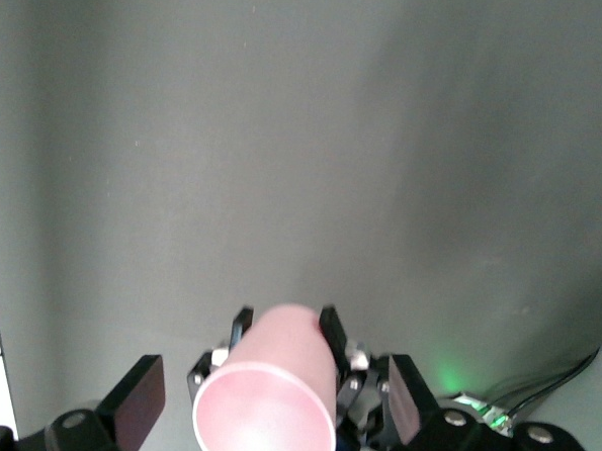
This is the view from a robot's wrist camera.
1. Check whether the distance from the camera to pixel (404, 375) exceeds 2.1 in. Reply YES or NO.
YES.
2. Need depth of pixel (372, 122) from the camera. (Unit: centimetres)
54.3 cm.
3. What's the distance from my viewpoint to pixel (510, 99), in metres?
0.529 m.
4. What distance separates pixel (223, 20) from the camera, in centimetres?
47.5 cm.
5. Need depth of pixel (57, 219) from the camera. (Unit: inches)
24.3 in.
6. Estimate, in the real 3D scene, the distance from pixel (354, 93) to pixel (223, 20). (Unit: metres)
0.188 m.
